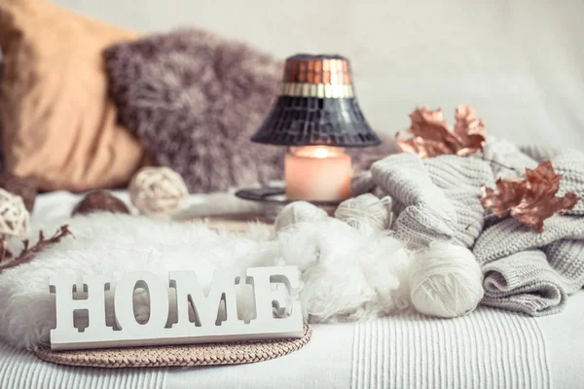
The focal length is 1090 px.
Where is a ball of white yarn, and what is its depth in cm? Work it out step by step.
Location: (445, 281)
Edge pixels: (421, 251), (469, 311)
Size in the image = √((469 - 421)² + (311 - 251)²) = 77 px
Physical size ≈ 7.3 cm
Distance from the camera = focal length · physical size / size in the image = 1090 · 7.3 / 77 = 103.3 cm
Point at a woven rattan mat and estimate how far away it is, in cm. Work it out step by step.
Location: (178, 353)
Edge pixels: (42, 359), (309, 339)
Size in the image = √((309 - 42)² + (359 - 339)²) = 268 px
Physical size ≈ 23.7 cm
Distance from the camera = focal length · physical size / size in the image = 1090 · 23.7 / 268 = 96.4 cm
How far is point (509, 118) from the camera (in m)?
2.08
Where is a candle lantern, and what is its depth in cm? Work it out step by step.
Location: (313, 132)
Edge pixels: (274, 216), (329, 56)
Size in the image = √((329 - 274)² + (216 - 56)²) = 169 px
Physical size ≈ 20.6 cm
Distance from the camera = focal length · physical size / size in the image = 1090 · 20.6 / 169 = 132.9 cm
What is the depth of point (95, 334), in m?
0.97
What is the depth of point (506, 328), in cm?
102.8
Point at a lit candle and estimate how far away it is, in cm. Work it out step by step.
Location: (317, 173)
Edge pixels: (285, 170), (349, 176)
Size in the image = √((349 - 285)² + (176 - 170)²) = 64 px
Physical size ≈ 7.9 cm
Distance from the camera = focal length · physical size / size in the image = 1090 · 7.9 / 64 = 134.5 cm
